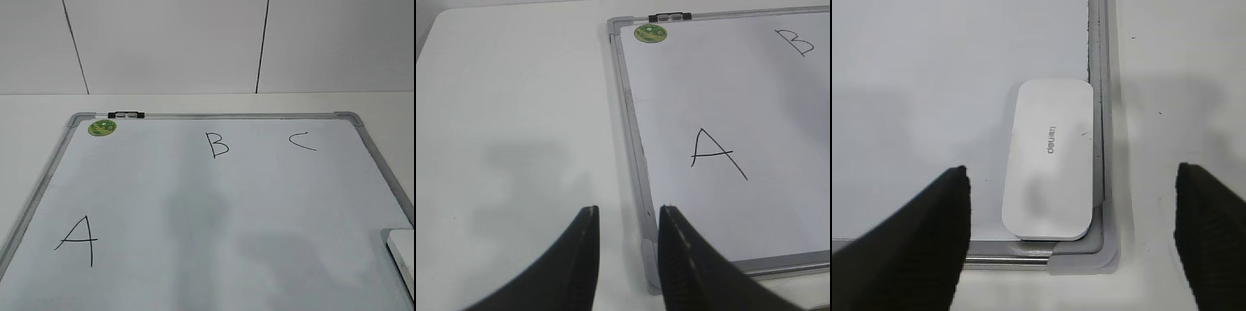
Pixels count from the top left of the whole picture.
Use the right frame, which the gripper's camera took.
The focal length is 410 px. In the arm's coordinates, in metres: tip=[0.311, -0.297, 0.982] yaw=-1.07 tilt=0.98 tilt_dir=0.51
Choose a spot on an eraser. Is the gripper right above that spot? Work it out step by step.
Eraser: pixel (1052, 160)
Going straight down, the gripper lands at: (1070, 290)
Gap right in the picture ≈ -0.012 m
Gap up in the picture ≈ 0.078 m
Picture right, in the arm's axes = (cos(yaw), sin(yaw)) = (cos(-1.07), sin(-1.07)) = (0.480, -0.877)
Picture up, in the arm's axes = (-sin(yaw), cos(yaw)) = (0.877, 0.480)
Move = gap right · picture right + gap up · picture up = -0.012 · (0.480, -0.877) + 0.078 · (0.877, 0.480) = (0.063, 0.048) m
Goal = tip + move = (0.311, -0.297) + (0.063, 0.048) = (0.374, -0.249) m
Length of the move = √(0.063² + 0.048²) = 0.079 m
Lined up (within 0.02 m)? 0.079 ≥ 0.02, so no
